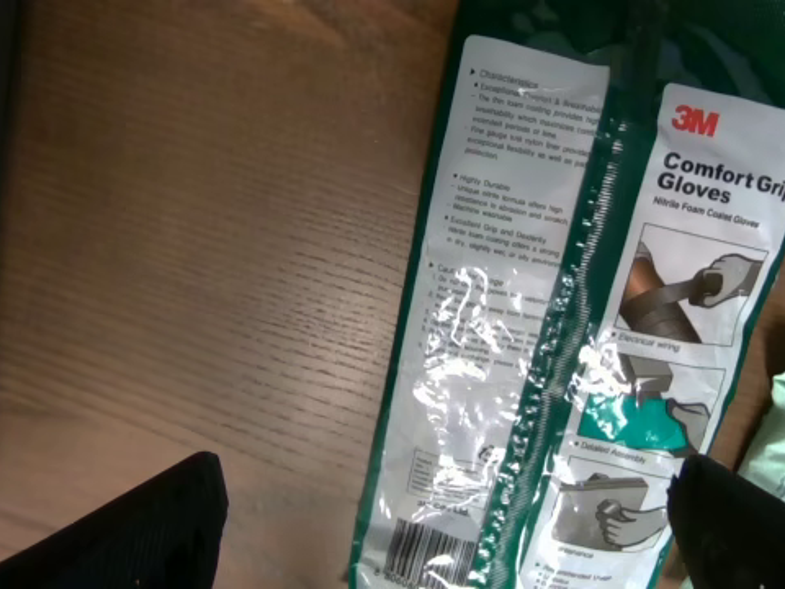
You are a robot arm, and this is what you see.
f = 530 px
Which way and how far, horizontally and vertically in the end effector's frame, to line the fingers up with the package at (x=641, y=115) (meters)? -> The gripper should go 0.067 m to the right and 0.048 m up.
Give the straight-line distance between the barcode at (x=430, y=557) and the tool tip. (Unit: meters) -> I estimate 0.155 m.
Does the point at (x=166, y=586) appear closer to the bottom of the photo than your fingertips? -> Yes.
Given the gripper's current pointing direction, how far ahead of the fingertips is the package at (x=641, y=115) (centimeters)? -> It's 11.5 cm.
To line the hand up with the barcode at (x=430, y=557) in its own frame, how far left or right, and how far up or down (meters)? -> The alignment correction needed for the barcode at (x=430, y=557) in the gripper's own frame is 0.005 m to the left and 0.130 m down.
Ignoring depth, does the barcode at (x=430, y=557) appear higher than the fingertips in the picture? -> No.
